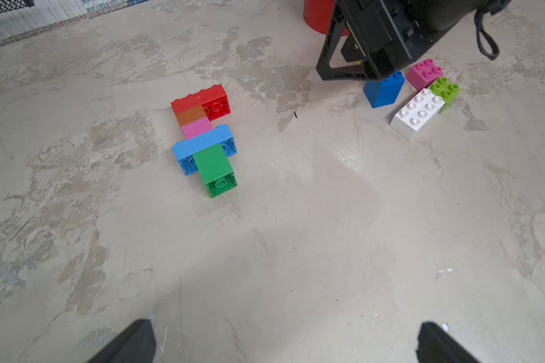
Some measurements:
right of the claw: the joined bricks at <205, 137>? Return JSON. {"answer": false}
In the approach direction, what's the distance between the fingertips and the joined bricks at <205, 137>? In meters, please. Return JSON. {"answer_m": 0.22}
